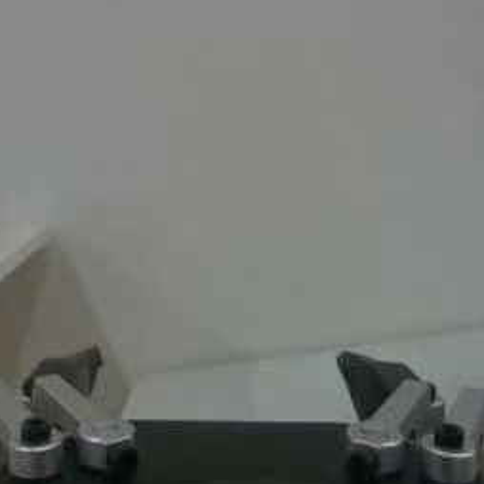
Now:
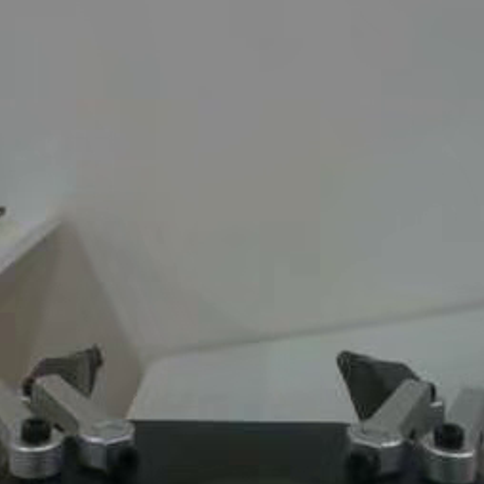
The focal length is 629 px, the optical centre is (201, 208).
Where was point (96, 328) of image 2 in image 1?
[82, 344]
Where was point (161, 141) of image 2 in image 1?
[150, 159]
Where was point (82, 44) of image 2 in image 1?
[74, 61]
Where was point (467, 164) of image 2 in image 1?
[454, 188]
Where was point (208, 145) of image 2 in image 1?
[198, 164]
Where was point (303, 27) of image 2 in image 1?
[295, 49]
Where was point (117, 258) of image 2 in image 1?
[105, 274]
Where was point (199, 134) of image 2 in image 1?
[189, 153]
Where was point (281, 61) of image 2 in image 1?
[271, 83]
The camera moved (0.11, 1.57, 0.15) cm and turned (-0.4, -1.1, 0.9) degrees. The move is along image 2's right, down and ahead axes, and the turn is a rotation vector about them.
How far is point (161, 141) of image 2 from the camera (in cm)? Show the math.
Same point in image 1: (150, 159)
Lens distortion: small
Corrected for the turn = (150, 159) rotated by (0.4, 1.1, -0.9) degrees = (161, 155)
Parallax in y = 155 − 141 = 14 px
Pixels from centre = 155 − 208 = -53 px
Depth = (focal length × move down − pixels from centre × move ahead) ÷ parallax = (629 × 1.57 − (-53) × 0.15) ÷ 14 = (987.53 − (-7.95)) ÷ 14 = 995.48 ÷ 14 = 71.1 cm
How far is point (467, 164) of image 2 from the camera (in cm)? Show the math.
Same point in image 1: (454, 188)
Lens distortion: small
Corrected for the turn = (454, 188) rotated by (0.4, 1.1, -0.9) degrees = (468, 179)
Parallax in y = 179 − 164 = 15 px
Pixels from centre = 179 − 208 = -29 px
Depth = (focal length × move down − pixels from centre × move ahead) ÷ parallax = (629 × 1.57 − (-29) × 0.15) ÷ 15 = (987.53 − (-4.35)) ÷ 15 = 991.88 ÷ 15 = 66.1 cm
